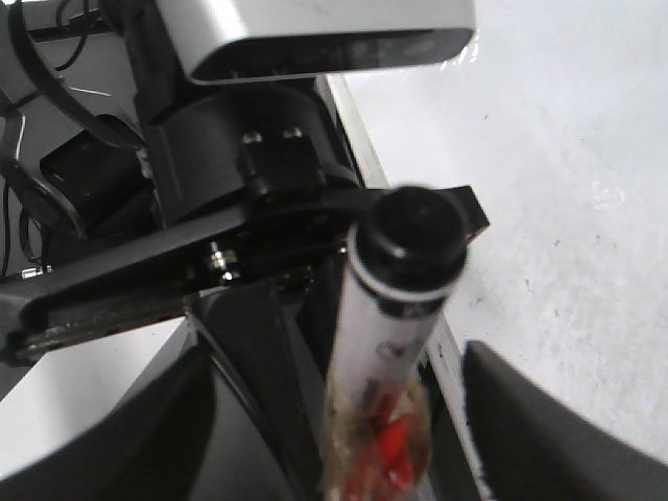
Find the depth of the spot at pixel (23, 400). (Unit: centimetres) About 45.4 cm from the camera.
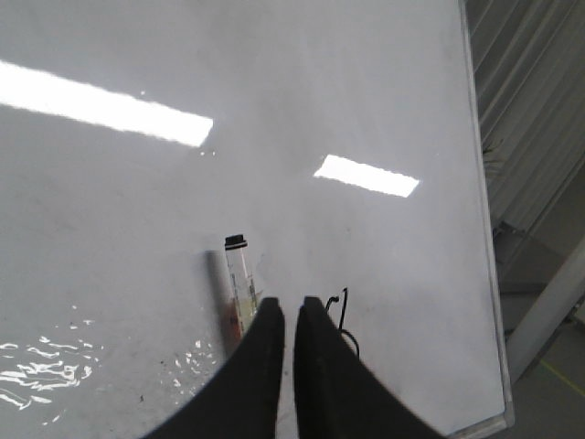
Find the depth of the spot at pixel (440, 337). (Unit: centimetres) About 53.3 cm from the camera.
